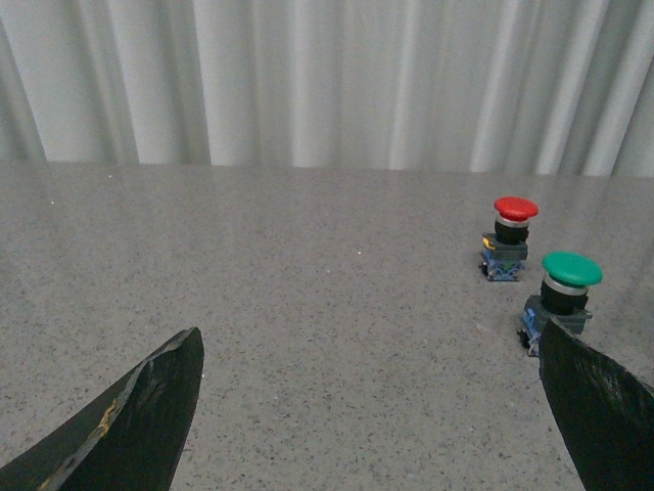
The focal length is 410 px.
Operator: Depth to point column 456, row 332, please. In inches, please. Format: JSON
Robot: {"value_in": 13.1}
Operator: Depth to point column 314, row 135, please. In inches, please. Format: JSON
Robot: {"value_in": 26.5}
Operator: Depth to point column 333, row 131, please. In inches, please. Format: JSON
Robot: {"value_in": 26.9}
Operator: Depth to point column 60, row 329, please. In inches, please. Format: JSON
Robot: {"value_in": 12.9}
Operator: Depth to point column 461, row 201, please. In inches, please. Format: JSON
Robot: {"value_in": 22.6}
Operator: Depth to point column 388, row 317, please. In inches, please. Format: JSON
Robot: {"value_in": 13.7}
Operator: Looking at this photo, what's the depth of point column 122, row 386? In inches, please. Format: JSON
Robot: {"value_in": 2.9}
